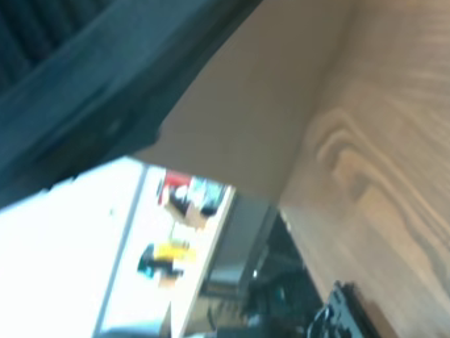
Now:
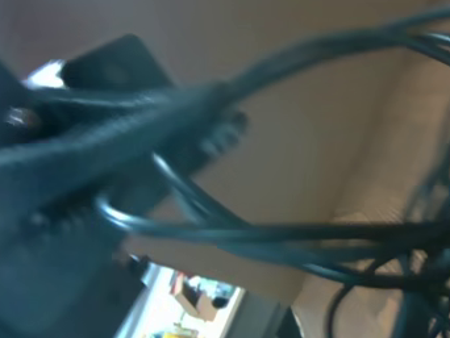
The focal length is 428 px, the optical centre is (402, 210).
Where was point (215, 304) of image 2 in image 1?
[203, 213]
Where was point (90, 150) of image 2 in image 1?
moved
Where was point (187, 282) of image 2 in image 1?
[174, 193]
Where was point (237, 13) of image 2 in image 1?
out of view
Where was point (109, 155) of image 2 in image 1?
moved
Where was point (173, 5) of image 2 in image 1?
out of view
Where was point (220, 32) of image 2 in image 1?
out of view
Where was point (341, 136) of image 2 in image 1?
[318, 28]
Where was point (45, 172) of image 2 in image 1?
moved
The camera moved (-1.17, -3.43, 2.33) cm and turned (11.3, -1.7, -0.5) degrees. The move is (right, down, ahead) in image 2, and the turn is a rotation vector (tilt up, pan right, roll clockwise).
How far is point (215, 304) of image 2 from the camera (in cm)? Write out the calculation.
Same point in image 1: (203, 213)
Lens distortion: small
Without the rotation = (203, 213) rotated by (-11.3, 1.7, 0.5) degrees = (214, 296)
Parallax in y = 296 - 304 = -8 px, too small to triangulate
Depth by eye: about 187.2 cm
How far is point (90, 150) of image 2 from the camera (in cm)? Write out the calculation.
Same point in image 1: it moved, so can't triangulate
Depth by eye: about 10.0 cm
